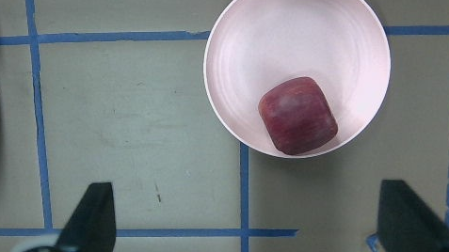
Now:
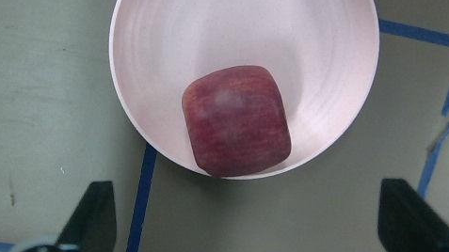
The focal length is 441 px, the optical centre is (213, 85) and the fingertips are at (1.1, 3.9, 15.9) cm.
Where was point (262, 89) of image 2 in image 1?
[308, 90]
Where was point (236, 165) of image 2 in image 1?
[302, 142]
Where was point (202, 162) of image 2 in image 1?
[279, 145]
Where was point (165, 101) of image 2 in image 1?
[247, 112]
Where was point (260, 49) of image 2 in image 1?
[304, 65]
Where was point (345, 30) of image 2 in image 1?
[363, 40]
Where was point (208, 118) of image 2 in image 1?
[277, 116]
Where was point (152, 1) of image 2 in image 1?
[226, 48]
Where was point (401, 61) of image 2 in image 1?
[413, 53]
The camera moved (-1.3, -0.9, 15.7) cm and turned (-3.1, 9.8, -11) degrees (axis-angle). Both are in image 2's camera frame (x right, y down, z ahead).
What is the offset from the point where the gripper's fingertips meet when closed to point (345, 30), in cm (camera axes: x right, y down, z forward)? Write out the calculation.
Same point in image 1: (363, 40)
Lens distortion: small
Corrected for the turn = (363, 40) rotated by (3.1, -9.8, 11) degrees = (291, 40)
Shift in x = 291 - 345 = -54 px
Pixels from centre = 291 - 213 = 78 px
Depth = (focal length * move right - pixels from centre * move ahead) / shift = (441 * (-1.3) - 78 * 15.7) / (-54) = (-573.3 - 1224.6) / (-54) = -1797.9 / (-54) = 33.3 cm
Right of the camera = (x - centre x) * depth / focal length = (345 - 213) * 33.3 / 441 = 10.0 cm
Down from the camera = (y - centre y) * depth / focal length = (30 - 85) * 33.3 / 441 = -4.2 cm
Offset = (right, down, depth) - fingertips = (10.0, -4.2, 33.3) - (1.1, 3.9, 15.9) = (8.9, -8.1, 17.4) cm
Between the fingers? no
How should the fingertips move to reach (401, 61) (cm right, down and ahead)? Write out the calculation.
Same point in image 1: (413, 53)
Lens distortion: small
Corrected for the turn = (413, 53) rotated by (3.1, -9.8, 11) degrees = (333, 61)
Shift in x = 333 - 401 = -68 px
Pixels from centre = 333 - 213 = 120 px
Depth = (focal length * move right - pixels from centre * move ahead) / shift = (441 * (-1.3) - 120 * 15.7) / (-68) = (-573.3 - 1884) / (-68) = -2457.3 / (-68) = 36.1 cm
Right of the camera = (x - centre x) * depth / focal length = (401 - 213) * 36.1 / 441 = 15.4 cm
Down from the camera = (y - centre y) * depth / focal length = (61 - 85) * 36.1 / 441 = -2.0 cm
Offset = (right, down, depth) - fingertips = (15.4, -2.0, 36.1) - (1.1, 3.9, 15.9) = (14.3, -5.9, 20.2) cm
Between the fingers? no
